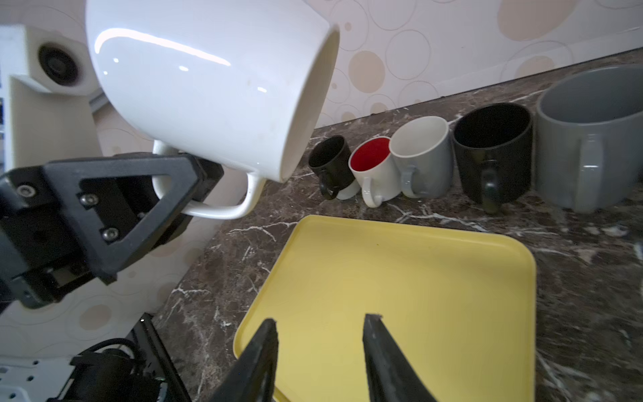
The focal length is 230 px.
(1) Which statement about distance from the camera is true: the white mug located at column 215, row 74 is nearer or the handle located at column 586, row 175 is nearer?
Solution: the white mug is nearer
(2) Turn this picture through a full turn: is the white mug located at column 215, row 74 then on the right or left of it?
Solution: left
(3) If a sonar at the camera pinged, whose echo would come back first, the black mug located at column 492, row 133 or the white mug located at column 215, row 74?
Solution: the white mug
(4) If the camera were centred on the handle and should pan to centre the white mug located at column 215, row 74, which pan direction would be an error, left or right?
Solution: right
(5) For someone facing the lens head-on, which arm, left or right, could reach the handle without crossing their body?
Solution: left
(6) Pushing the big grey mug located at column 581, row 130 leftward: does that bring it nearer the image centre?
Solution: yes
